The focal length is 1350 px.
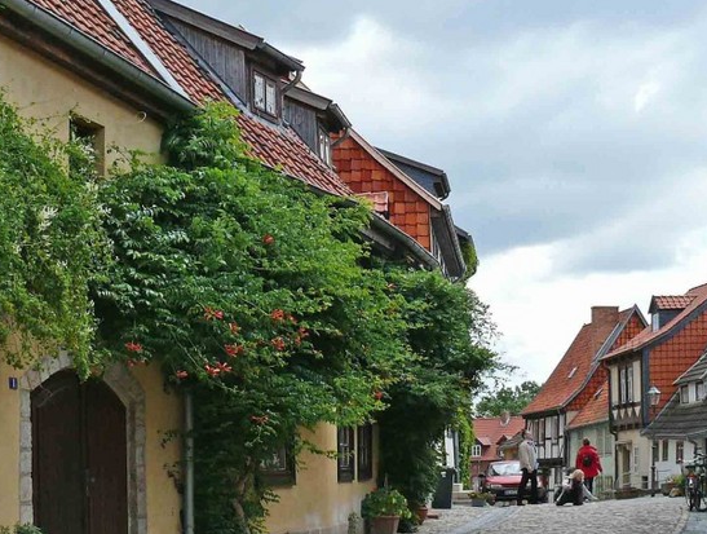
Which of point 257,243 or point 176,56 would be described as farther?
point 176,56

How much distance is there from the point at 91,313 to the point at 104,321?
1.17 meters

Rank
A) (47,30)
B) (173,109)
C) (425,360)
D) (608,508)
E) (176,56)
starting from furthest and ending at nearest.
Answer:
(608,508)
(425,360)
(176,56)
(173,109)
(47,30)

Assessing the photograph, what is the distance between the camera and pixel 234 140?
1413cm

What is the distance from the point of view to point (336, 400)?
1414 centimetres

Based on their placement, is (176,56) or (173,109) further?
(176,56)

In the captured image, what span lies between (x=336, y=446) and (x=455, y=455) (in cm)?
2216

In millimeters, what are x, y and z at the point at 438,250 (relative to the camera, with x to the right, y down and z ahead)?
(2007, -395, 31929)

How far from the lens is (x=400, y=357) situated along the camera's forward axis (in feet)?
55.3

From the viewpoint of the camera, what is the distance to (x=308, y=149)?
2142cm

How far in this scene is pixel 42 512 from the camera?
11.5m

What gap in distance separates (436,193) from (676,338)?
2071 centimetres

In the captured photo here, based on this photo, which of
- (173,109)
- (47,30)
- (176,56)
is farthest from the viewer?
(176,56)

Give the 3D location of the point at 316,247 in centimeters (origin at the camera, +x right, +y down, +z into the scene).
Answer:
(-38, -20, 1366)

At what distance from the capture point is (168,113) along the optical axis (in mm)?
14116

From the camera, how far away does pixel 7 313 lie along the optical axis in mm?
9648

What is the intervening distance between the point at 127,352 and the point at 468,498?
1274 inches

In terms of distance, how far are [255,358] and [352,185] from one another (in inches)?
602

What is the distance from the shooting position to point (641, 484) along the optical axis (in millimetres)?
52519

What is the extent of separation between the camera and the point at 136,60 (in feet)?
46.4

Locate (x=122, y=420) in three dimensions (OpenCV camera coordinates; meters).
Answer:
(-2.25, 1.50, 12.98)

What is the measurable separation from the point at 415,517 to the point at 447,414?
2108mm

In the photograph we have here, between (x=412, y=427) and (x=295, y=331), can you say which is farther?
(x=412, y=427)
